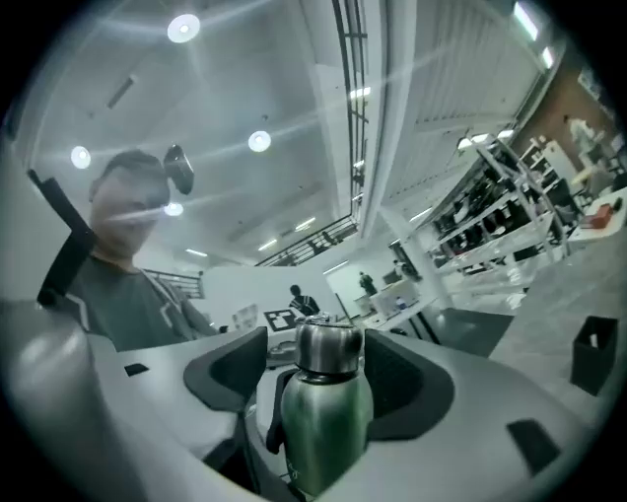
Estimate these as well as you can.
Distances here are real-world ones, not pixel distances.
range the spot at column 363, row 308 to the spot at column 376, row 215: 12.2ft.
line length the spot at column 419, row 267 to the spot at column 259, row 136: 14.8ft.
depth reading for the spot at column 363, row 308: 17.6ft.
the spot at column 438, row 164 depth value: 8.7ft.
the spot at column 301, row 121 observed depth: 10.2ft.
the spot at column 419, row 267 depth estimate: 7.9ft.
